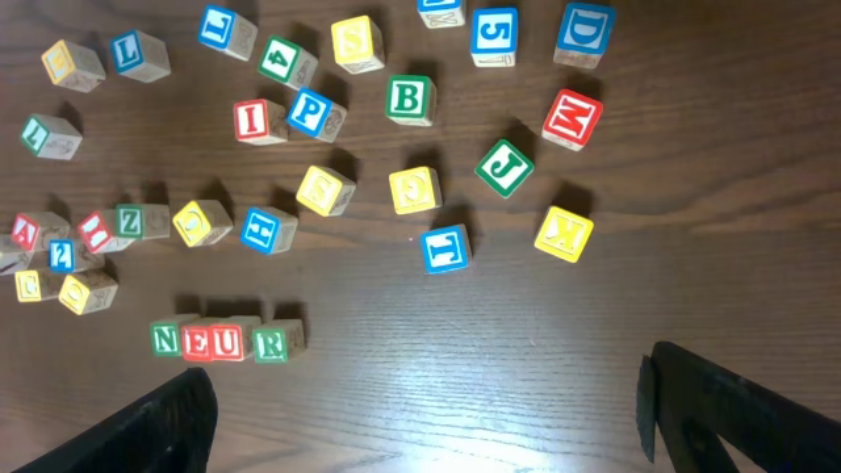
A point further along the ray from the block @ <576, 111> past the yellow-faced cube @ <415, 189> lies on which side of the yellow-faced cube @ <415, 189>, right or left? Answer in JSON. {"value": "left"}
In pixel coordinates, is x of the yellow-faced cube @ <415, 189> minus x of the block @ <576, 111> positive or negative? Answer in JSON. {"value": "negative"}
